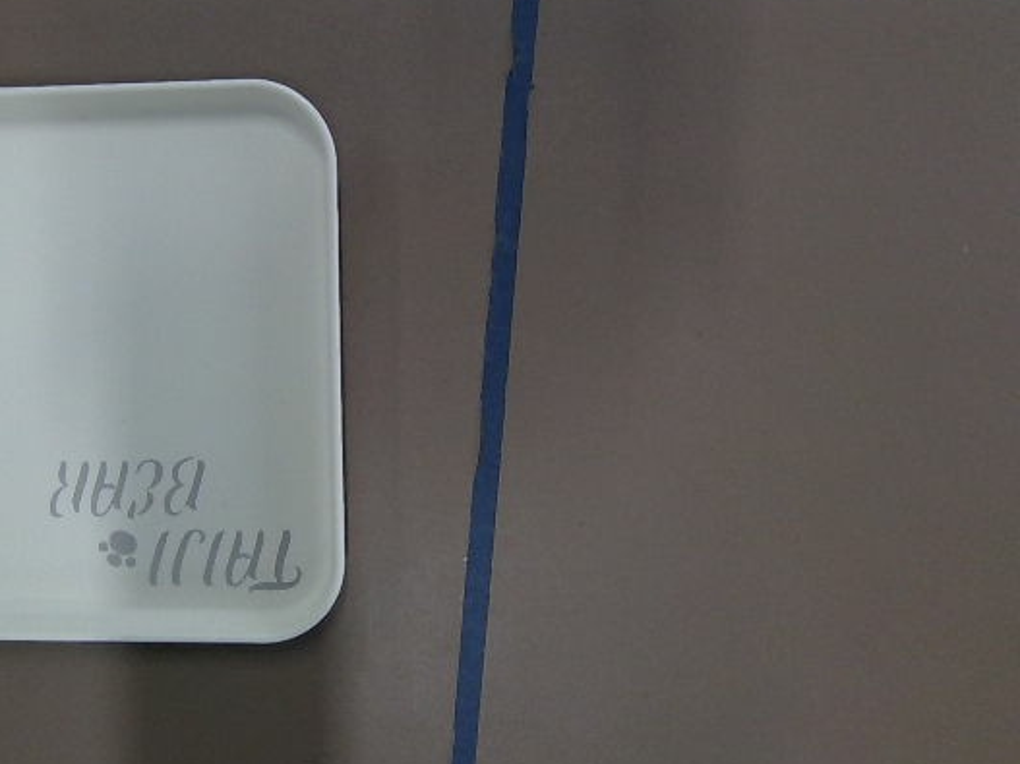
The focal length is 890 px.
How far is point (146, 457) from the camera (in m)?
0.367
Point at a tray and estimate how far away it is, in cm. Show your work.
Location: (62, 294)
Edges: (62, 88), (62, 639)
Size in the image = 639 - 88 = 551 px
Actual size ≈ 22.4 cm
Distance from the camera = focal length * actual size / size in the image = 890 * 22.4 / 551 = 36.2 cm
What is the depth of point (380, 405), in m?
0.361
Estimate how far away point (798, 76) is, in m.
0.345
